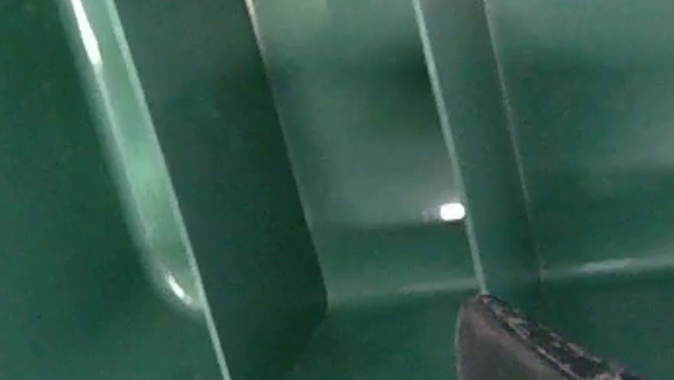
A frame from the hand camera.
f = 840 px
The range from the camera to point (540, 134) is 0.212 m.
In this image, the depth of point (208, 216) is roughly 0.186 m.
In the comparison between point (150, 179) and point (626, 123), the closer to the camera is point (626, 123).
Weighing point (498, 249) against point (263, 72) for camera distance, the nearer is point (498, 249).
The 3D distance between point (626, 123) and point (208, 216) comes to 0.101 m.
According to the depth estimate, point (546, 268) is 0.221 m from the camera.
